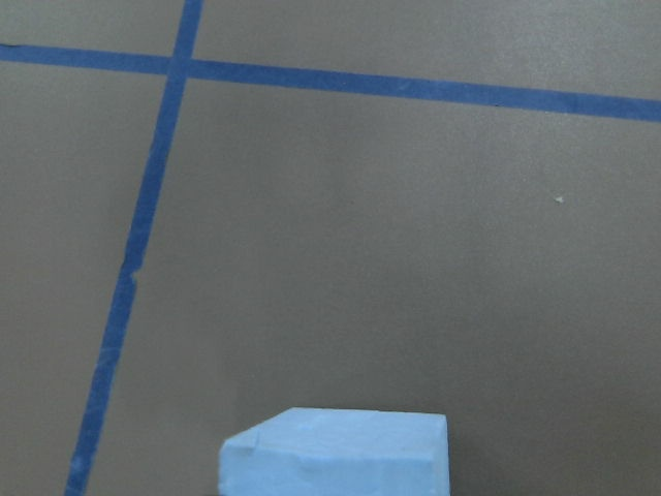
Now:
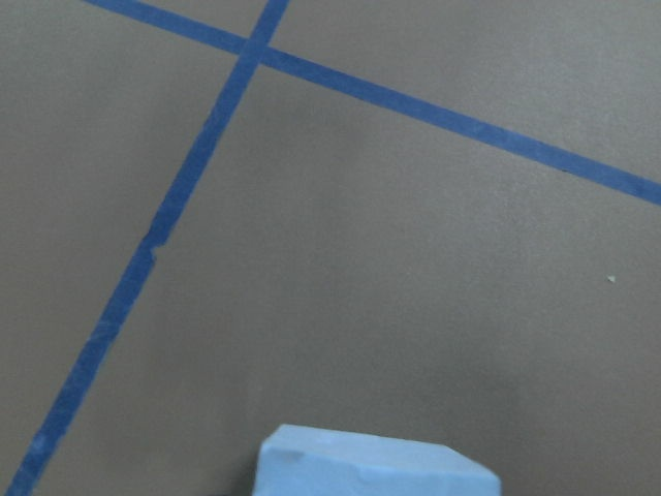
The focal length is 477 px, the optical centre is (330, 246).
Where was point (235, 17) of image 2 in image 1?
[156, 38]
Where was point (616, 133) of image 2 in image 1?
[541, 55]
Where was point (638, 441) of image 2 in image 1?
[612, 347]
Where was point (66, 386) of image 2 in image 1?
[87, 411]
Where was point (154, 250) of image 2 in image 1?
[133, 275]
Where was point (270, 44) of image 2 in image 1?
[193, 57]
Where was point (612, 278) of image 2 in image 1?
[560, 198]
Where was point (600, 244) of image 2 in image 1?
[543, 168]
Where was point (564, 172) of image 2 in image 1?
[496, 106]
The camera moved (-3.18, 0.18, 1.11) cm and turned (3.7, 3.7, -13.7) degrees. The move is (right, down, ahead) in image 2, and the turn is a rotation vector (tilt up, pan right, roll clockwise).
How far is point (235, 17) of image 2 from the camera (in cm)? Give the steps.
In image 1: (156, 38)
Lens distortion: small
With the camera's turn undone = (156, 38) rotated by (-3.7, -3.7, 13.7) degrees = (177, 31)
Disparity in x = 177 - 235 = -58 px
Pixels from centre = 177 - 330 = -153 px
Depth = (focal length × move right - pixels from centre × move ahead) / disparity = (477 × (-3.18) - (-153) × 1.11) / (-58) = (-1516.86 - (-169.83)) / (-58) = -1347.03 / (-58) = 23.2 cm
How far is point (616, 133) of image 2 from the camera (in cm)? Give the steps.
In image 1: (541, 55)
Lens distortion: small
With the camera's turn undone = (541, 55) rotated by (-3.7, -3.7, 13.7) degrees = (535, 143)
Disparity in x = 535 - 616 = -81 px
Pixels from centre = 535 - 330 = 205 px
Depth = (focal length × move right - pixels from centre × move ahead) / disparity = (477 × (-3.18) - 205 × 1.11) / (-81) = (-1516.86 - 227.55) / (-81) = -1744.41 / (-81) = 21.5 cm
